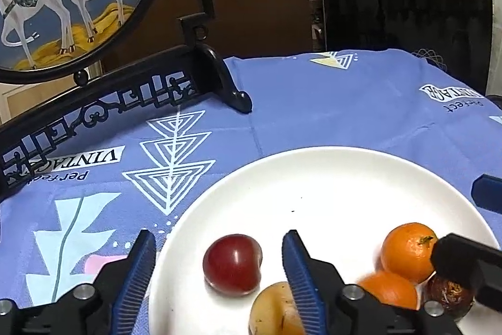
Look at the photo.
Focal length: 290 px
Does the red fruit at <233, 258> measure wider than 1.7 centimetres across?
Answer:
Yes.
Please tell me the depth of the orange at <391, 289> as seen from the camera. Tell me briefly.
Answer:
Somewhere near 12.8 centimetres.
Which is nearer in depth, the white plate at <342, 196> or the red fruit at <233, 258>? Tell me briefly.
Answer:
Should be the red fruit.
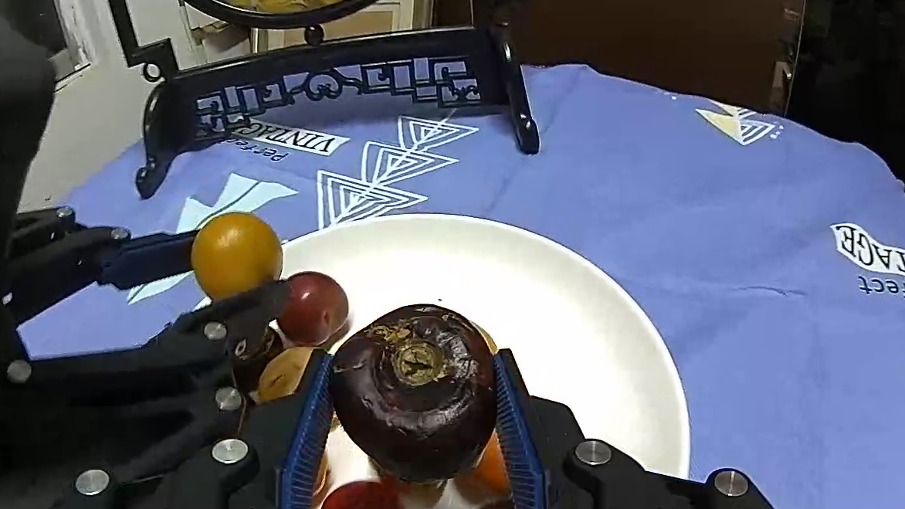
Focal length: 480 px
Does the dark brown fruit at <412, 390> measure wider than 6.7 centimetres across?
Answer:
No.
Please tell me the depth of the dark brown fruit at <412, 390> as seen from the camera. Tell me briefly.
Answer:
Somewhere near 10.4 centimetres.
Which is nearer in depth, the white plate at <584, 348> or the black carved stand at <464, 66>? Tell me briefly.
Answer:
Should be the white plate.
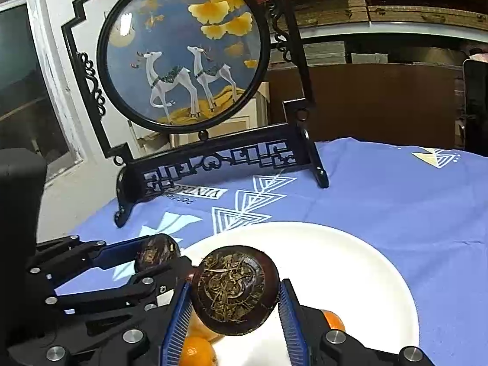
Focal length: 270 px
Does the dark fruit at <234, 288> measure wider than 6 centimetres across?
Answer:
No.
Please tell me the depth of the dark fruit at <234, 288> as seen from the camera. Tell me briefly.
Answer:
Somewhere near 10.7 centimetres.
